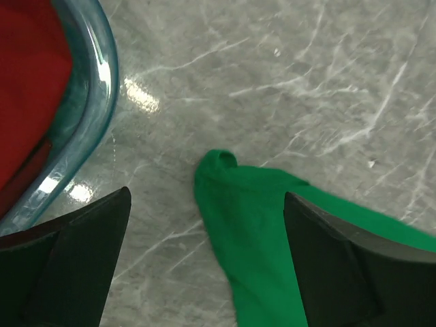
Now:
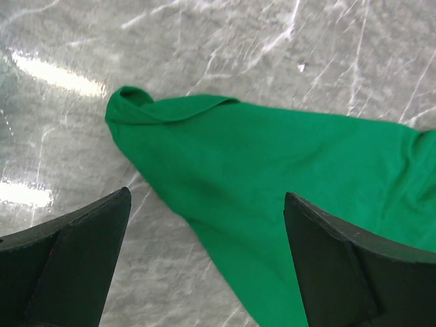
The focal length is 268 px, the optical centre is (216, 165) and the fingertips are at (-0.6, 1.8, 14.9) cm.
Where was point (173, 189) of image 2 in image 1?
[227, 246]
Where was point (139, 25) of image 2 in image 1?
[244, 96]
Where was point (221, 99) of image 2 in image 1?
[293, 178]
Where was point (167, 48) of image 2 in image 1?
[260, 120]
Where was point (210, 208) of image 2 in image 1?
[253, 272]
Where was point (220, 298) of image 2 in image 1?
out of view
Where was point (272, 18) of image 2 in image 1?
[356, 115]
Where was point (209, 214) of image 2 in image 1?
[250, 278]
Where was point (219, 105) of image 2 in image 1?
[291, 183]
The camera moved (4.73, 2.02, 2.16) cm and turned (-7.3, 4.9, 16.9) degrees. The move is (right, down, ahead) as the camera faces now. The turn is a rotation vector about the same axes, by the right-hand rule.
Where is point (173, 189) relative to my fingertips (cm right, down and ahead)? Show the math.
In image 1: (227, 246)
Lens distortion: small
With the camera's turn undone = (227, 246) rotated by (7.3, -4.9, -16.9) degrees = (222, 207)
Parallax in x = 222 - 173 = 49 px
Pixels from centre = 222 - 216 = 6 px
Depth = (focal length * move right - pixels from centre * move ahead) / parallax = (268 * 4.73 - 6 * 2.16) / 49 = (1267.64 - 12.96) / 49 = 1254.68 / 49 = 25.6 cm
Right of the camera = (x - centre x) * depth / focal length = (173 - 216) * 25.6 / 268 = -4.1 cm
Down from the camera = (y - centre y) * depth / focal length = (189 - 165) * 25.6 / 268 = 2.3 cm
Offset = (right, down, depth) - fingertips = (-4.1, 2.3, 25.6) - (-0.6, 1.8, 14.9) = (-3.5, 0.5, 10.7) cm
Between the fingers? no
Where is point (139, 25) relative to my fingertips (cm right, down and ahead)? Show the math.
In image 1: (244, 96)
Lens distortion: small
With the camera's turn undone = (244, 96) rotated by (7.3, -4.9, -16.9) degrees = (195, 57)
Parallax in x = 195 - 139 = 56 px
Pixels from centre = 195 - 216 = -21 px
Depth = (focal length * move right - pixels from centre * move ahead) / parallax = (268 * 4.73 - (-21) * 2.16) / 56 = (1267.64 - (-45.36)) / 56 = 1313 / 56 = 23.4 cm
Right of the camera: about -6.8 cm
Down from the camera: about -12.4 cm
Offset = (right, down, depth) - fingertips = (-6.8, -12.4, 23.4) - (-0.6, 1.8, 14.9) = (-6.2, -14.2, 8.5) cm
Between the fingers? no
